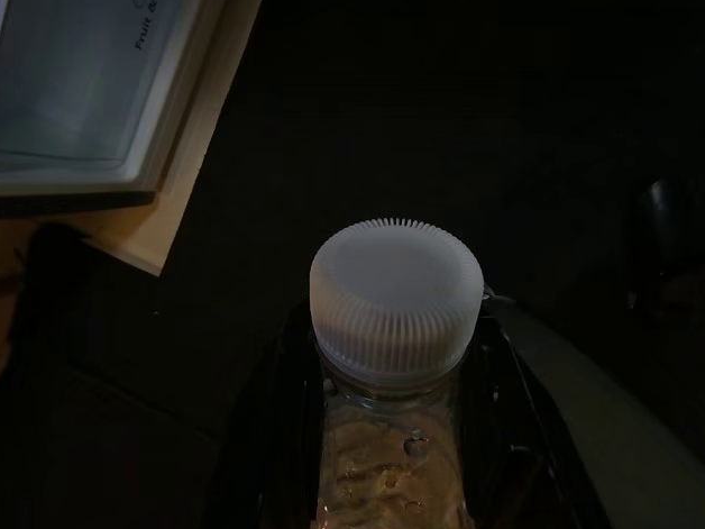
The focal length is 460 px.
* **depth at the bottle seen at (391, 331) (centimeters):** 7
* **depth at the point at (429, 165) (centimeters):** 56
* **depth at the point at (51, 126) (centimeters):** 46
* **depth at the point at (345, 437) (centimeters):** 8
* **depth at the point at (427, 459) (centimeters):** 8
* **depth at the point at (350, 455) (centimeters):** 8
